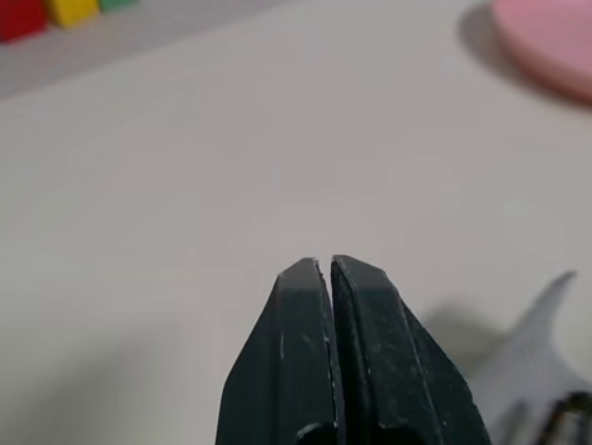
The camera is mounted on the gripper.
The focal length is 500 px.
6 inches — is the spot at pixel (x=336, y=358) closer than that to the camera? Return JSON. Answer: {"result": true}
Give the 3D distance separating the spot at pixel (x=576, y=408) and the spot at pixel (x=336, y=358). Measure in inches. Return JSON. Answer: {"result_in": 6.6}
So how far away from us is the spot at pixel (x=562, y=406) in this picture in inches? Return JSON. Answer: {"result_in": 7.6}
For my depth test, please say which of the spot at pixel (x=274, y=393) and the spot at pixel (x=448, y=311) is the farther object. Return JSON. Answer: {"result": "spot at pixel (x=448, y=311)"}
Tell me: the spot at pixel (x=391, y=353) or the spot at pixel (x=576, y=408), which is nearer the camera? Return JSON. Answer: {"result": "spot at pixel (x=391, y=353)"}
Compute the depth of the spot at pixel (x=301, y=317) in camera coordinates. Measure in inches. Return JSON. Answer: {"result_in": 2.8}
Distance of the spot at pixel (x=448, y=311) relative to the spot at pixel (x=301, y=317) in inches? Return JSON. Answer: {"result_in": 6.3}
